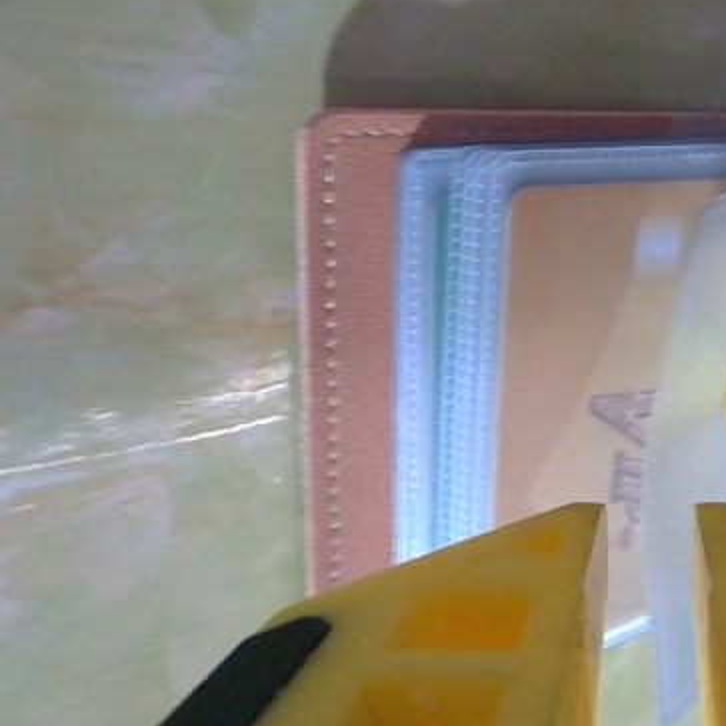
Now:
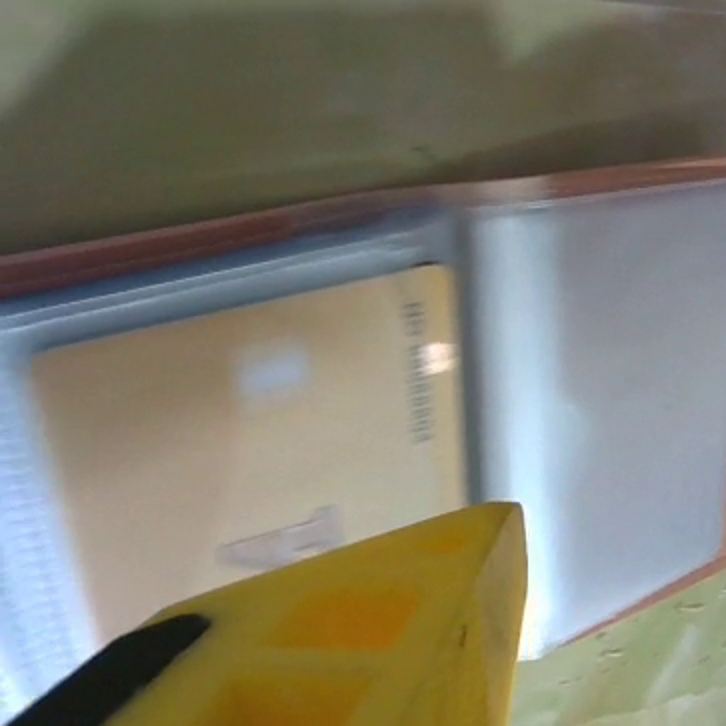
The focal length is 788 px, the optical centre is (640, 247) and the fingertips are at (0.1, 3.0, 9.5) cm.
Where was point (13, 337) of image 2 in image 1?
[507, 170]
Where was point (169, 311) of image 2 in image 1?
[605, 172]
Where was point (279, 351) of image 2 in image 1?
[667, 227]
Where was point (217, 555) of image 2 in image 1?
[587, 404]
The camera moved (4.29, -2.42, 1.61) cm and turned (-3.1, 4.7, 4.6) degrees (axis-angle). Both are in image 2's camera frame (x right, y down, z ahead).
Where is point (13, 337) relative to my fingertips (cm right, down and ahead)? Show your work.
Match in image 1: (507, 170)
Lens distortion: small
Corrected for the turn = (507, 170) rotated by (3.1, -4.7, -4.6) degrees = (431, 139)
Disparity in x = 431 - 13 = 418 px
Pixels from centre = 431 - 640 = -209 px
Depth = (focal length * move right - pixels from centre * move ahead) / disparity = (788 * 4.29 - (-209) * 1.61) / 418 = (3380.52 - (-336.49)) / 418 = 3717.01 / 418 = 8.9 cm
Right of the camera = (x - centre x) * depth / focal length = (13 - 640) * 8.9 / 788 = -7.1 cm
Down from the camera = (y - centre y) * depth / focal length = (337 - 247) * 8.9 / 788 = 1.0 cm
Offset = (right, down, depth) - fingertips = (-7.1, 1.0, 8.9) - (0.1, 3.0, 9.5) = (-7.2, -2.0, -0.6) cm
Between the fingers? no
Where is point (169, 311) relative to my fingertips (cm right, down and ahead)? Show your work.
Match in image 1: (605, 172)
Lens distortion: small
Corrected for the turn = (605, 172) rotated by (3.1, -4.7, -4.6) degrees = (532, 134)
Disparity in x = 532 - 169 = 363 px
Pixels from centre = 532 - 640 = -108 px
Depth = (focal length * move right - pixels from centre * move ahead) / disparity = (788 * 4.29 - (-108) * 1.61) / 363 = (3380.52 - (-173.88)) / 363 = 3554.4 / 363 = 9.8 cm
Right of the camera = (x - centre x) * depth / focal length = (169 - 640) * 9.8 / 788 = -5.9 cm
Down from the camera = (y - centre y) * depth / focal length = (311 - 247) * 9.8 / 788 = 0.8 cm
Offset = (right, down, depth) - fingertips = (-5.9, 0.8, 9.8) - (0.1, 3.0, 9.5) = (-6.0, -2.2, 0.3) cm
Between the fingers? no
